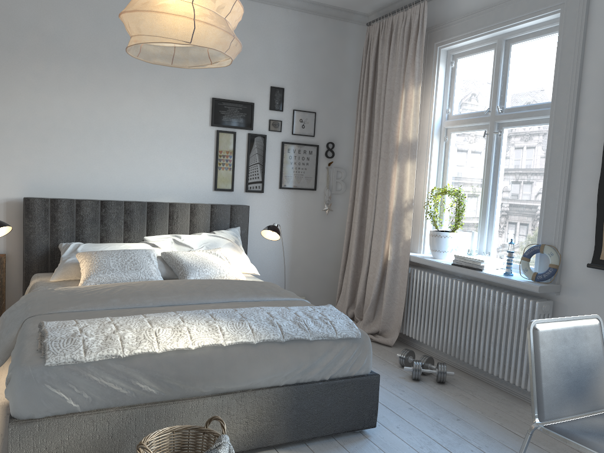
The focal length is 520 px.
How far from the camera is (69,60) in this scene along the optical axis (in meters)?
3.82

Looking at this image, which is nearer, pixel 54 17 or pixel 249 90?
pixel 54 17

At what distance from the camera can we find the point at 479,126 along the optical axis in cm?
379

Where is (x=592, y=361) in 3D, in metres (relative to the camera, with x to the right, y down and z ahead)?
(1.14, 0.49, 2.05)

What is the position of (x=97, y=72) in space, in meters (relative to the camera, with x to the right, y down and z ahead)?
(-1.53, -1.23, 3.91)

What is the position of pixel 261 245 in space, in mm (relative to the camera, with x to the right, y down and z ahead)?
(-360, 80, 4657)

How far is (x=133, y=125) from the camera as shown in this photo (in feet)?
13.3

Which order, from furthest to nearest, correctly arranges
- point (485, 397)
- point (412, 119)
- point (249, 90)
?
point (249, 90) → point (412, 119) → point (485, 397)

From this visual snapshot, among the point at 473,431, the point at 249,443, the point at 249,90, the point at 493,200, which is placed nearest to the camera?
the point at 249,443

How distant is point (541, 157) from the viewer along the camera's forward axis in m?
3.35

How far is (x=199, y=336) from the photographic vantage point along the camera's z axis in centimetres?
226

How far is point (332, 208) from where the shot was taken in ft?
16.2

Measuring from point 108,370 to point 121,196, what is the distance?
229 centimetres

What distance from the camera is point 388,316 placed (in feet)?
13.8

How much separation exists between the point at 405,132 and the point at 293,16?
4.94ft

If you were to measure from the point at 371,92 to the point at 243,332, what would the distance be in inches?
110

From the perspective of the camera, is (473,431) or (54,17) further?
(54,17)

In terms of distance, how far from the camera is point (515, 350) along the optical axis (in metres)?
3.19

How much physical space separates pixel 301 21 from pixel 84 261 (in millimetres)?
2763

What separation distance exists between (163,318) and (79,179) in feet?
6.72

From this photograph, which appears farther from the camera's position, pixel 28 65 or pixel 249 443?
pixel 28 65

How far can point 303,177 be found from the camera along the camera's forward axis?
4752 millimetres

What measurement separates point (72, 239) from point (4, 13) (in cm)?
162
